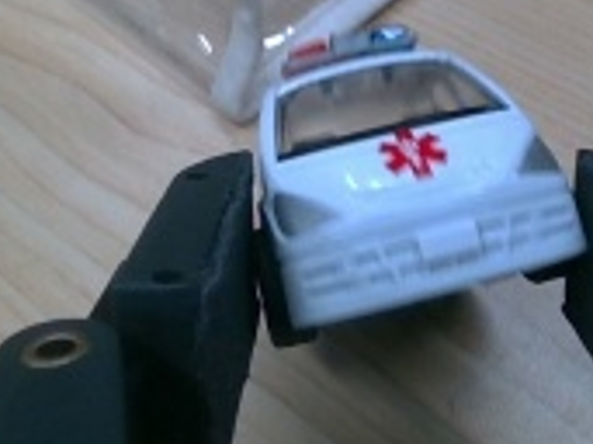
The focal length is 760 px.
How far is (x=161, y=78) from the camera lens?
18.8 cm

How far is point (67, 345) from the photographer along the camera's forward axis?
0.227 ft

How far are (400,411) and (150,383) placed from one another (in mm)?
75

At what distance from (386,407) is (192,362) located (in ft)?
0.24

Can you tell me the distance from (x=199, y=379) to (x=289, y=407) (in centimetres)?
7.1

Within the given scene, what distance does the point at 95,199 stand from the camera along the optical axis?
0.17 m

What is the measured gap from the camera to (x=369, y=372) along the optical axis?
5.53 inches

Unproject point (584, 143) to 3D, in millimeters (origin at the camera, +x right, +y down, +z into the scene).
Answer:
(65, -18, 165)

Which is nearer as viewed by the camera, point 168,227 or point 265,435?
point 168,227

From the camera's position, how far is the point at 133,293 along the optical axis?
7.0cm

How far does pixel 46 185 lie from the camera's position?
0.563 ft

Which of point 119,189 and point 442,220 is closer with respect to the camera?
point 442,220

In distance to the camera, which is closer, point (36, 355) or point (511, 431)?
point (36, 355)

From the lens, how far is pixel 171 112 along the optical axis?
7.13 inches

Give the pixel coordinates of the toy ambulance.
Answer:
[414,185]

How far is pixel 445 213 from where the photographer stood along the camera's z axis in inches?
3.33

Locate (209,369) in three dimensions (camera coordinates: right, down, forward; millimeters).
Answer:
(-8, 14, 73)

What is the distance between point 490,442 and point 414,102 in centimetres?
6.2
